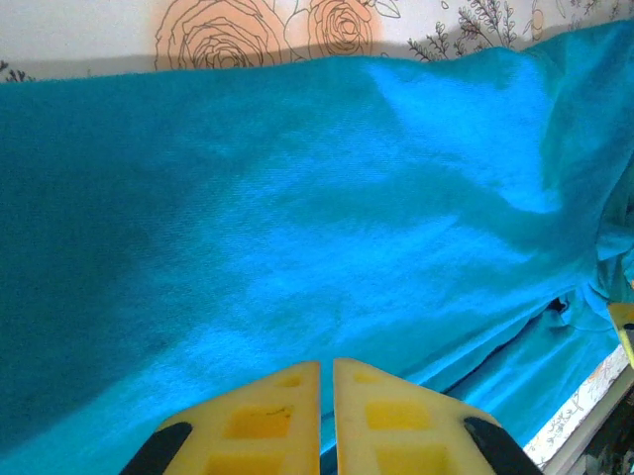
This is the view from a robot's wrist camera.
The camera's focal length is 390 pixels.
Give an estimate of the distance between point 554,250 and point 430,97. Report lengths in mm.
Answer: Point 554,250 and point 430,97 are 127 mm apart.
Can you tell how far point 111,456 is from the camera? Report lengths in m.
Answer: The camera sees point 111,456 at a depth of 0.104 m.
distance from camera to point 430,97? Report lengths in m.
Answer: The depth of point 430,97 is 0.138 m.
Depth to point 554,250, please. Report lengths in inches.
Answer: From the viewpoint of this photo, point 554,250 is 8.2 in away.
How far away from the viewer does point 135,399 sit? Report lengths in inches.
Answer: Along the camera's viewing axis, point 135,399 is 4.0 in out.
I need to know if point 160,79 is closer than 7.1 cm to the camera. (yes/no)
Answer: No.
